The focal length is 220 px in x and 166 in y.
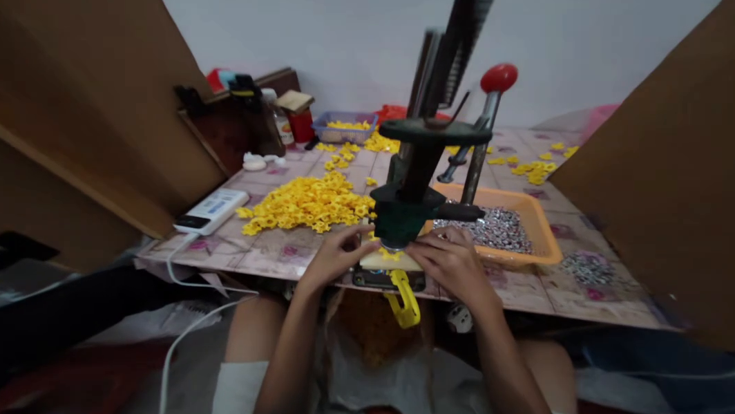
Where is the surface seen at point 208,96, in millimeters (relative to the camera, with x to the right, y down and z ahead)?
(-351, -322, 488)

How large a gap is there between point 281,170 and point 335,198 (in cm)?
26.8

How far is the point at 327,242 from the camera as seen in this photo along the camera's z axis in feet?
1.06

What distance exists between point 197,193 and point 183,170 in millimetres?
77

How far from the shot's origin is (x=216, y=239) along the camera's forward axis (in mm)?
408

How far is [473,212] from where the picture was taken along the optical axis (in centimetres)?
26.4

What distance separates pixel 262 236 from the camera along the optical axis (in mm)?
418

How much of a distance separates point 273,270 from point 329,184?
0.871 feet

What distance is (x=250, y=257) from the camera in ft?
1.24

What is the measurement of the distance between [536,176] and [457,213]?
0.52 m

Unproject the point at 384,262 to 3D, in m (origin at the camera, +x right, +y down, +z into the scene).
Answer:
(0.027, 0.115, 0.332)

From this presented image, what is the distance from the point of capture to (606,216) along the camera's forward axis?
0.43 meters

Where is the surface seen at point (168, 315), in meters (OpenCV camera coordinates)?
(-0.753, 0.544, 0.773)

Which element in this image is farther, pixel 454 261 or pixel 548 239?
pixel 548 239

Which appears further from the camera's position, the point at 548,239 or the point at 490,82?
the point at 548,239

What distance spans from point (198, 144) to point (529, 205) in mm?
706

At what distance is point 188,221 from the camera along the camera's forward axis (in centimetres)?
40.4

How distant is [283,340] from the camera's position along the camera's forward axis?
11.09 inches

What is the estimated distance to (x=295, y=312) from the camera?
0.954ft

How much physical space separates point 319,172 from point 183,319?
953mm
